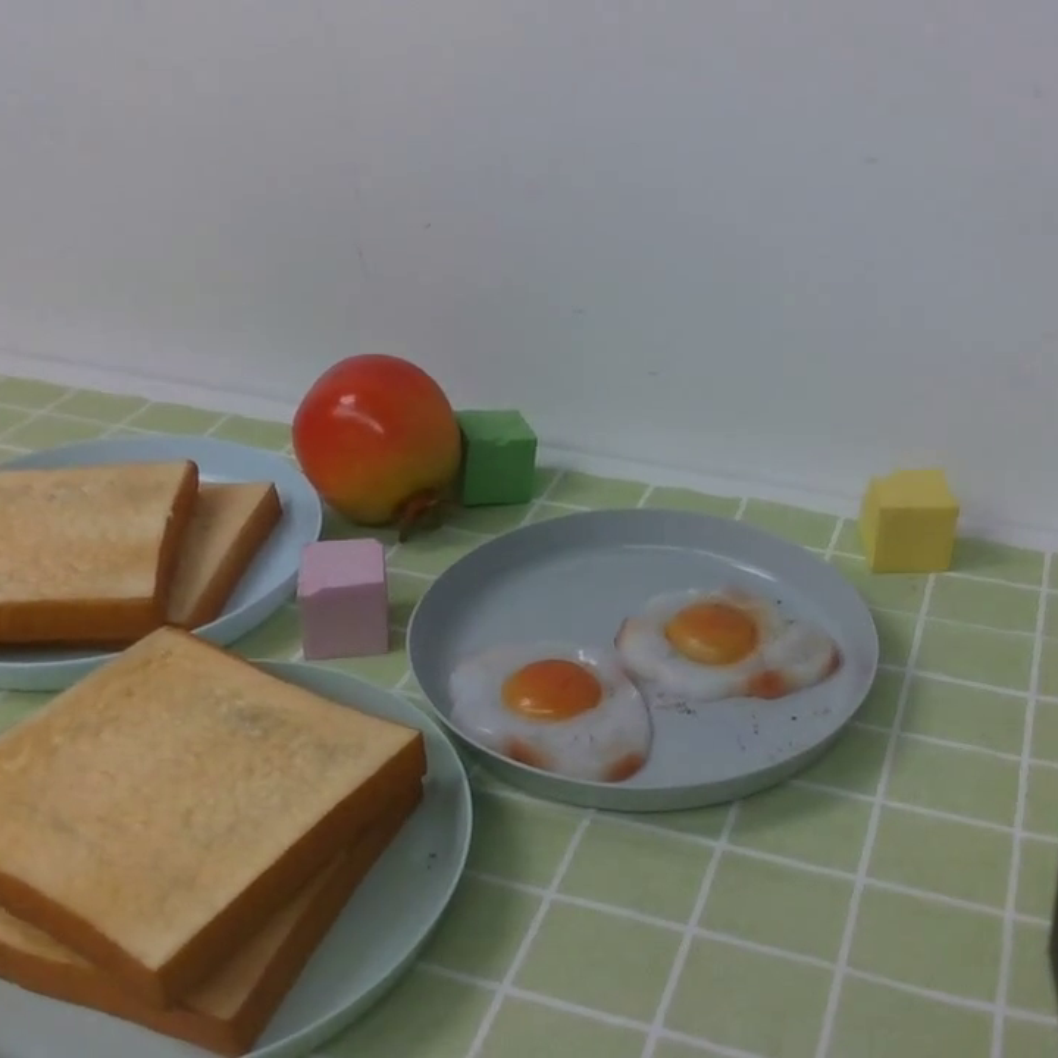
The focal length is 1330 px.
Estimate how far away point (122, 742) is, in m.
0.438
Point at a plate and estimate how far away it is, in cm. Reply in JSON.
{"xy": [559, 578], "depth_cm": 59.5}
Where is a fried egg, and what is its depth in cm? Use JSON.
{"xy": [545, 700], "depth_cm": 51.2}
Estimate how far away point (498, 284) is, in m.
0.667
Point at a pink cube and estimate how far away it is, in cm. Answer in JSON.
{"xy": [343, 563], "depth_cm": 55.3}
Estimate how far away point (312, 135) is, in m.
0.659
